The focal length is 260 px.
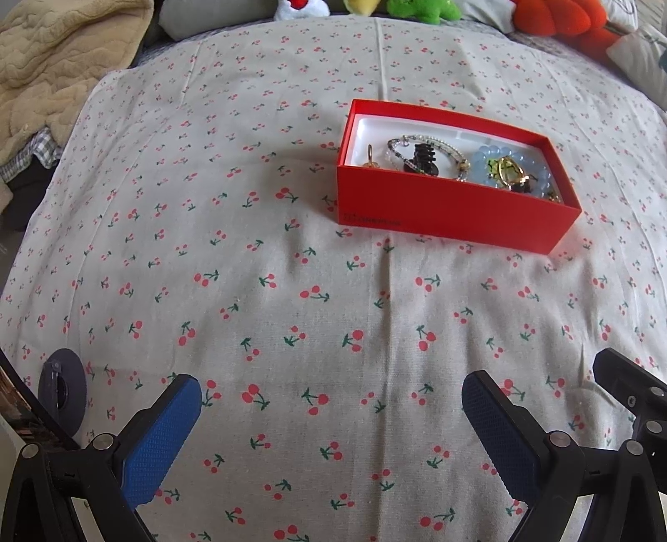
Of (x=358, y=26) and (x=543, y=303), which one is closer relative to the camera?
(x=543, y=303)

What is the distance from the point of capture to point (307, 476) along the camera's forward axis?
14.1 cm

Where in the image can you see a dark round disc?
[62,387]

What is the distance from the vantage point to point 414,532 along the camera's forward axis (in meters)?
0.12

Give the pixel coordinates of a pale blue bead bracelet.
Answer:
[530, 165]

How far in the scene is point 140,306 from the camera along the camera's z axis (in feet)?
0.67

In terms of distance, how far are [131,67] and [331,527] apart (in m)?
0.95

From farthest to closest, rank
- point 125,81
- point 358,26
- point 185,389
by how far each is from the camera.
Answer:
point 125,81
point 358,26
point 185,389

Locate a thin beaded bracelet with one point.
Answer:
(429, 139)

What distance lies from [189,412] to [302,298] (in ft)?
0.37

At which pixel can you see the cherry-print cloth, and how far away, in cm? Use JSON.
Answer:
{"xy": [271, 292], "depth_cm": 20.1}

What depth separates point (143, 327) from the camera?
0.19 meters

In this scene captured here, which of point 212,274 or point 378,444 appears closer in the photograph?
point 378,444

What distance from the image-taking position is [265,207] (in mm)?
234

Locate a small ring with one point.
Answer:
(370, 161)

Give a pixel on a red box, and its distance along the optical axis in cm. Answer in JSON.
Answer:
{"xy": [441, 208], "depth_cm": 19.4}

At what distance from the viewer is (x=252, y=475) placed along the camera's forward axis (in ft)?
0.46

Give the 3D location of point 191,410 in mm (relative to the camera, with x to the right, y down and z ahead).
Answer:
(-53, 48, 97)

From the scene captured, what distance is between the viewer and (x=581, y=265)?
19.4cm

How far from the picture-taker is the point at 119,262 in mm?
227

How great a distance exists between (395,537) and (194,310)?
19.1 cm

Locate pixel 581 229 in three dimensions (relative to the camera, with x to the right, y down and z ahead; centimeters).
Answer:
(22.9, -4.7, 21.1)

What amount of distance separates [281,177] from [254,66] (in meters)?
0.27
